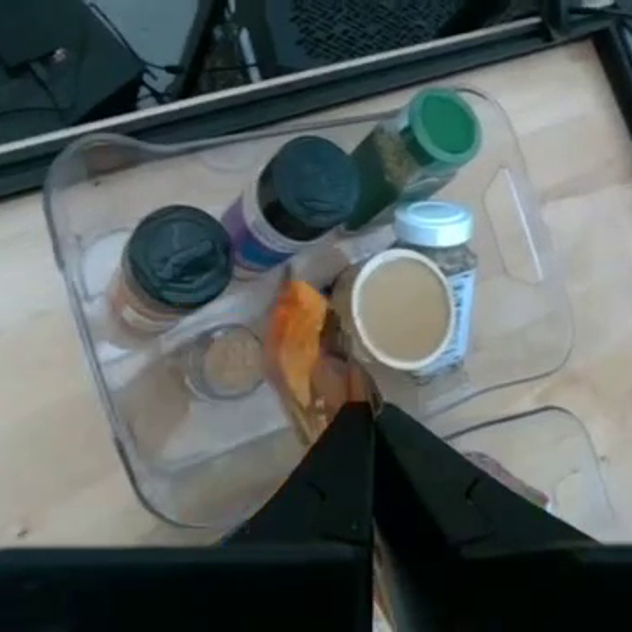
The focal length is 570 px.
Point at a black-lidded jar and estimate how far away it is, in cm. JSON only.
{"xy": [176, 258], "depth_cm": 23.2}
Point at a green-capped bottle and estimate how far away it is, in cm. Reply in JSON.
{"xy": [443, 129], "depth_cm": 29.5}
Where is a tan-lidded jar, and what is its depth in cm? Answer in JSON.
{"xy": [406, 308], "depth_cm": 26.9}
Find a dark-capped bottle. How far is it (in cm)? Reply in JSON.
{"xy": [309, 185], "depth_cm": 25.4}
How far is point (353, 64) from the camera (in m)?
0.395
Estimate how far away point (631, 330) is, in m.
0.495
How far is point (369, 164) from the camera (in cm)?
32.2
